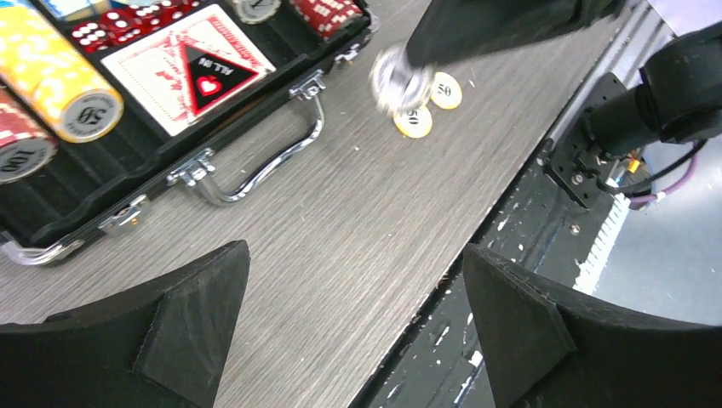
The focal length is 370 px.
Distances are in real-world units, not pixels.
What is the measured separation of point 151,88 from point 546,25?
23.1cm

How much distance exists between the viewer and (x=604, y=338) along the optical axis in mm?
62

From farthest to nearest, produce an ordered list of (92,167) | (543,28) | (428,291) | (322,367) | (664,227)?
(664,227)
(428,291)
(322,367)
(92,167)
(543,28)

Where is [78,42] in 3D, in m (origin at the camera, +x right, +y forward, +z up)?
(-0.176, 0.227, 0.102)

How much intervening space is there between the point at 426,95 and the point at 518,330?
138 millimetres

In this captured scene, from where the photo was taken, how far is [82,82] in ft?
0.67

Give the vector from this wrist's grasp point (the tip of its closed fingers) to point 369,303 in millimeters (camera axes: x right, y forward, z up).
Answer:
(10, 132, -57)

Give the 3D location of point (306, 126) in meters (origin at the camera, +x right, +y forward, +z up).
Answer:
(-0.045, 0.299, 0.064)

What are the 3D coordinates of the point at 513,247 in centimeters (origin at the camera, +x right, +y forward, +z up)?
(14.4, 34.7, -4.0)

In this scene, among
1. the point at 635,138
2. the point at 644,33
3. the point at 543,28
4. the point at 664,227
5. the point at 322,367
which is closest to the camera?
the point at 543,28

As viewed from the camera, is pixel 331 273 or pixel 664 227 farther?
pixel 664 227

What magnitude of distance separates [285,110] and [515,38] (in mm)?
181

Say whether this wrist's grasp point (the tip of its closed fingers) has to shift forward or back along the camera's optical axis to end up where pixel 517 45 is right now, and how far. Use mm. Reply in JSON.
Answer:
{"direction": "forward", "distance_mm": 35}

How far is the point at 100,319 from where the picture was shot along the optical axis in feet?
0.23

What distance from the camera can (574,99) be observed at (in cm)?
43.9

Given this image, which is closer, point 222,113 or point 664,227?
point 222,113

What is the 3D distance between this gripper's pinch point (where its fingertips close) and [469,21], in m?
0.12

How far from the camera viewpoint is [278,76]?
0.26m

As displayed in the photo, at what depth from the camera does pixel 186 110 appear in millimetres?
236

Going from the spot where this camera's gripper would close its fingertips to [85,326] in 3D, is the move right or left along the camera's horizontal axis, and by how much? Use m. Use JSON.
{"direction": "left", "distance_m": 0.044}

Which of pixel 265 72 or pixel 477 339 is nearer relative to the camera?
pixel 265 72

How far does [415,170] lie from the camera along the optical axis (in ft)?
1.08

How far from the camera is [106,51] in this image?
23.3 centimetres

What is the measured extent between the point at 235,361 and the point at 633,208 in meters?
0.45

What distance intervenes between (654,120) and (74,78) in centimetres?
46.9

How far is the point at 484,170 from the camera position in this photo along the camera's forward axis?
359 mm

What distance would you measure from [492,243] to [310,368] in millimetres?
195
